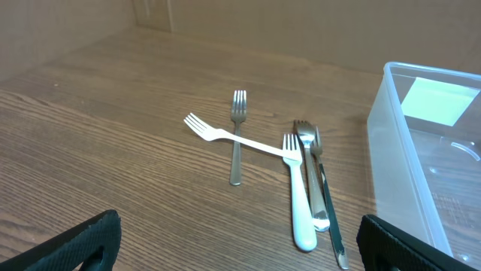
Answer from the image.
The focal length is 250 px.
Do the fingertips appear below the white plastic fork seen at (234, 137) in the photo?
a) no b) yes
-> b
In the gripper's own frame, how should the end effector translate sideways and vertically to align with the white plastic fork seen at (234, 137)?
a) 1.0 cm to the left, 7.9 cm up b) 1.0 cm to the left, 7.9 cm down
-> b
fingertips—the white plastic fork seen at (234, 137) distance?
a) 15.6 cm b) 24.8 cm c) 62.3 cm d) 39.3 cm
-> b
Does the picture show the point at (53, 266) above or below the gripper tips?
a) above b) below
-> b
